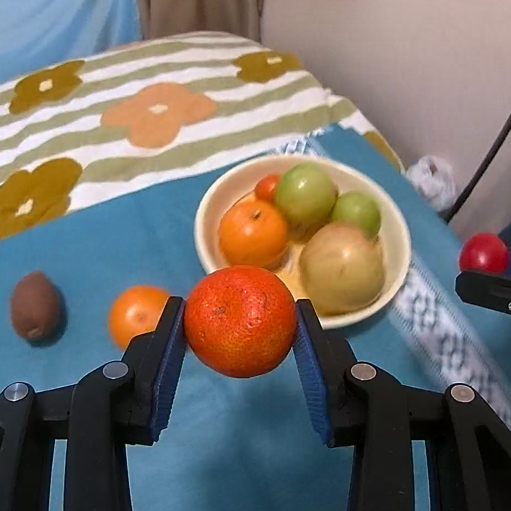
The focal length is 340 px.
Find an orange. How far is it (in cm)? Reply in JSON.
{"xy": [241, 319], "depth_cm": 9.8}
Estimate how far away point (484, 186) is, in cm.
71.1
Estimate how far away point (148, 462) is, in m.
0.194
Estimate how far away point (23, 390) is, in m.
0.064
